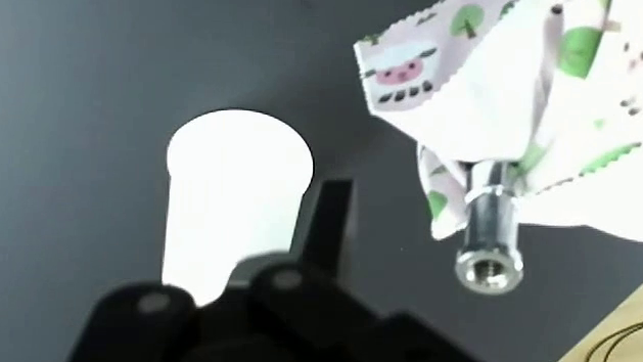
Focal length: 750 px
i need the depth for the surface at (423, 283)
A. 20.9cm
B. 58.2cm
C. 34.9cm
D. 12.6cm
B
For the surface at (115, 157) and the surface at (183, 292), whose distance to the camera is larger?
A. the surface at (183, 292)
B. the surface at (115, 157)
B
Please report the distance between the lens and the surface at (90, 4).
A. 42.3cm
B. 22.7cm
A
